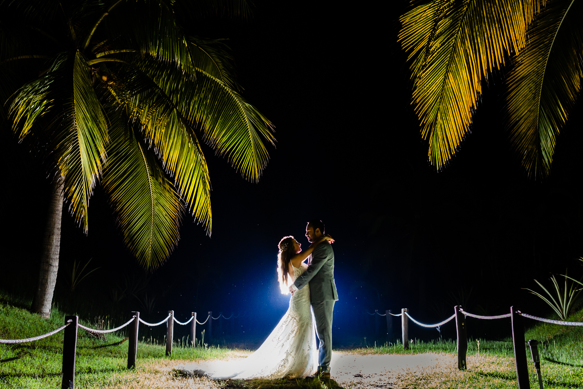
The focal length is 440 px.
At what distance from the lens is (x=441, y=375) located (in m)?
6.21

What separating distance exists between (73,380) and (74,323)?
2.13 ft

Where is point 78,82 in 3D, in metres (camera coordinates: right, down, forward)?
(-3.04, -1.59, 6.16)

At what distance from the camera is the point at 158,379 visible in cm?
587

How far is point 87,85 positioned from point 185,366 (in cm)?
478

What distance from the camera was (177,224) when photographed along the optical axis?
9417mm

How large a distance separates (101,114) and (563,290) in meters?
17.9

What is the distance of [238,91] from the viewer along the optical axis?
9.56 meters

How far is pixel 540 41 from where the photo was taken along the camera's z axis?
4769 millimetres

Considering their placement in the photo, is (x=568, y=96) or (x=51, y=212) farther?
(x=51, y=212)

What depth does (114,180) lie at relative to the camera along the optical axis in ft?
29.2

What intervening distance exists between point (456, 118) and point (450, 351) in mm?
6097

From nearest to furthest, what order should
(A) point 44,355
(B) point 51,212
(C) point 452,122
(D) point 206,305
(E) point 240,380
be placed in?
(C) point 452,122 → (E) point 240,380 → (A) point 44,355 → (B) point 51,212 → (D) point 206,305

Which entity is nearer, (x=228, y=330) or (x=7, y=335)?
(x=7, y=335)

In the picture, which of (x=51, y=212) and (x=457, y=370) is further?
(x=51, y=212)

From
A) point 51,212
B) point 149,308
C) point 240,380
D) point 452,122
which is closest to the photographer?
point 452,122

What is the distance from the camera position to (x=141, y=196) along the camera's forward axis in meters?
9.15

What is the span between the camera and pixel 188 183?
27.0 feet

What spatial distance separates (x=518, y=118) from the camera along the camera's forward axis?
501 cm

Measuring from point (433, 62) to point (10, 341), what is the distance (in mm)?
5361

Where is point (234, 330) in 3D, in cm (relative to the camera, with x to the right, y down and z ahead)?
(-276, 659, 2110)

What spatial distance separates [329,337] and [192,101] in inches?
187

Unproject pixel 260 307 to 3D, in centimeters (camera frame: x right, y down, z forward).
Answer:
(-171, 630, 2424)
